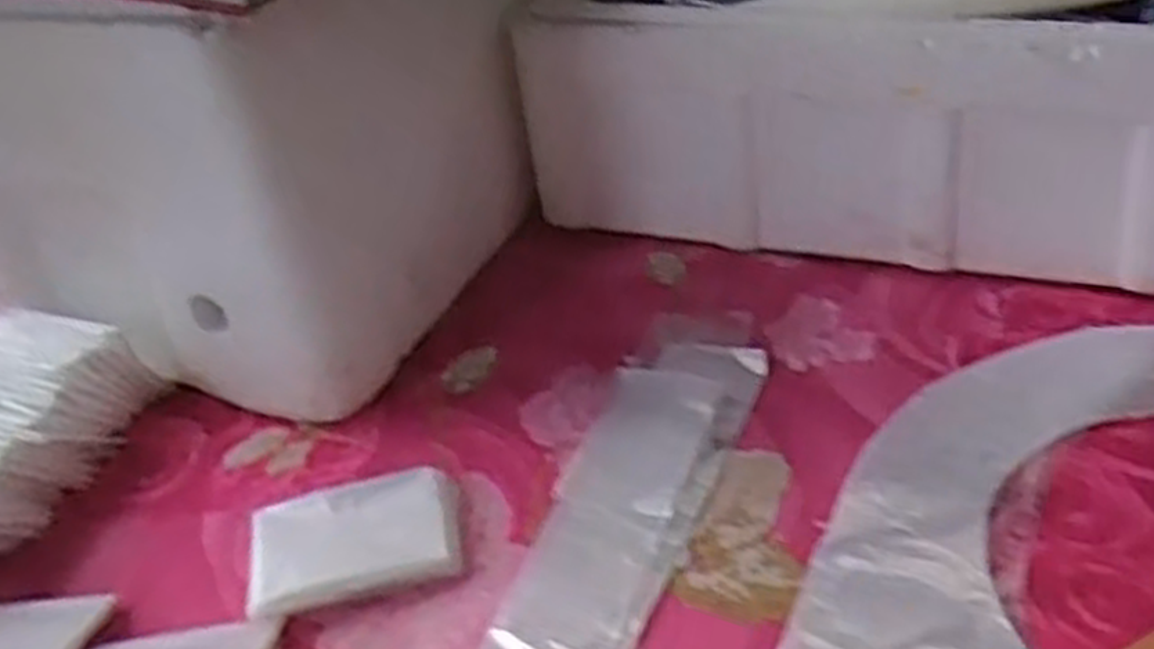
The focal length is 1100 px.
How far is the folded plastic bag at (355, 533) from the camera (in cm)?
50.9
